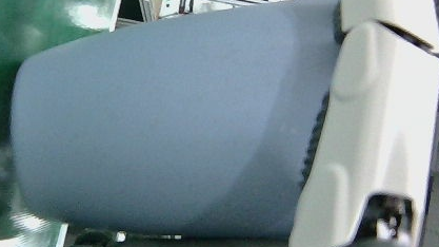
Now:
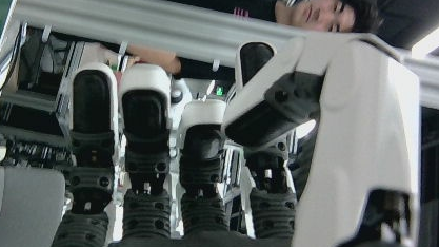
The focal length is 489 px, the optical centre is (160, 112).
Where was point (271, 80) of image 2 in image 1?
moved
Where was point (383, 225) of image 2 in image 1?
on the gripper
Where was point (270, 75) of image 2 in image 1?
moved
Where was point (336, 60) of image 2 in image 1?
moved
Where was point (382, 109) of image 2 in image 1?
moved
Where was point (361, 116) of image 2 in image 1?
moved
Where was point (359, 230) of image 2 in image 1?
on the gripper
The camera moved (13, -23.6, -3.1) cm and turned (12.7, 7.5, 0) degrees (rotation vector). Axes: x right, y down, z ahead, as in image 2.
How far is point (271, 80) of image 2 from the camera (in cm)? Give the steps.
In image 1: it moved, so can't triangulate
Estimated depth ≈ 12.1 cm
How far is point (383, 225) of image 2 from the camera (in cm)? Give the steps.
In image 1: it moves with the camera, so can't triangulate
Estimated depth ≈ 8.1 cm
